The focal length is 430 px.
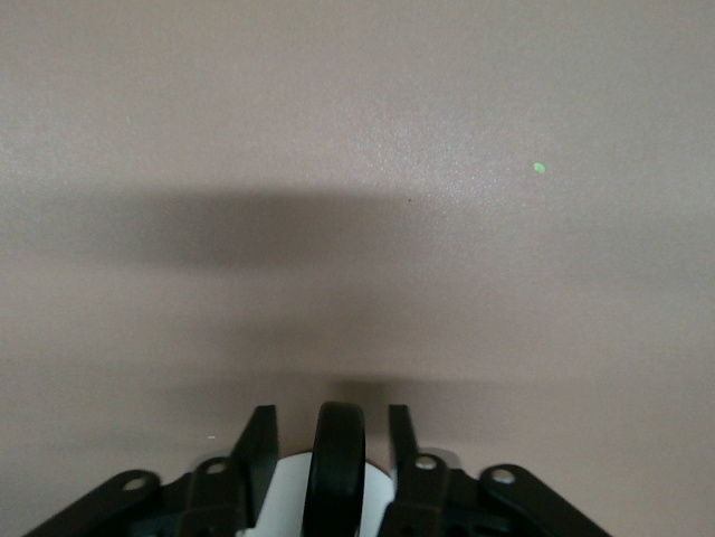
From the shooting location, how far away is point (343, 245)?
0.175 m

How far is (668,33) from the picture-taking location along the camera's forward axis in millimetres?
161

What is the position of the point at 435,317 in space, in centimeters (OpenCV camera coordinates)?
(3.1, 1.9, 17.9)

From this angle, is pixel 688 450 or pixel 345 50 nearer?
pixel 345 50

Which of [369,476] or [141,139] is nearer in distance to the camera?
[141,139]

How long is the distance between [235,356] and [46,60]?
0.442 ft

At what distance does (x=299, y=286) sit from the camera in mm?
177

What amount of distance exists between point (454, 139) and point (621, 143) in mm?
66

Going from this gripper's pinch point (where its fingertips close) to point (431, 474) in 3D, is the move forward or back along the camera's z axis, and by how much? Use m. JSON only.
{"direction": "back", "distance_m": 0.053}

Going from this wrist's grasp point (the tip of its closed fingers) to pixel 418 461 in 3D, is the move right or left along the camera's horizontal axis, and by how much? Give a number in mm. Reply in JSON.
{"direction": "right", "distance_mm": 26}

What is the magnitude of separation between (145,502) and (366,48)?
0.161 m

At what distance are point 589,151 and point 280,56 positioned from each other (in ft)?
0.409

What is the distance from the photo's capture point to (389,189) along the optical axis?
0.171 metres

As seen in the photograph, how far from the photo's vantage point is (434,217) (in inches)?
6.80

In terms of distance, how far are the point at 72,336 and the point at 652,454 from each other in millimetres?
255

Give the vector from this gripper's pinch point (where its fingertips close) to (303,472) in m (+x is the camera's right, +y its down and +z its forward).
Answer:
(-0.014, 0.028, 0.022)

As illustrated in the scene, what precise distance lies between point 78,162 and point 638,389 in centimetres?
24.9

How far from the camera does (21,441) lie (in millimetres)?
186

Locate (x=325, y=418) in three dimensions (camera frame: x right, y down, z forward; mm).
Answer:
(-12, 53, 155)

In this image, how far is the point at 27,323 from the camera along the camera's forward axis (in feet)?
0.586

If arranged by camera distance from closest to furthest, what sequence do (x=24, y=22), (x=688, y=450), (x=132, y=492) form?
1. (x=132, y=492)
2. (x=24, y=22)
3. (x=688, y=450)

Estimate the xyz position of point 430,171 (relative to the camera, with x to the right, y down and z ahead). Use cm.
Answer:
(2.8, -3.9, 17.0)

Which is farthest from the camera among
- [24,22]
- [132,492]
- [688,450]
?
[688,450]

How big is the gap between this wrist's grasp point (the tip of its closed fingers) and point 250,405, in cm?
4.2

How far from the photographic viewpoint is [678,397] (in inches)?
7.23

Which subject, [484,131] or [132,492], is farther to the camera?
[484,131]

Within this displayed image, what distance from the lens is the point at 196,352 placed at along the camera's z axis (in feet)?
0.593
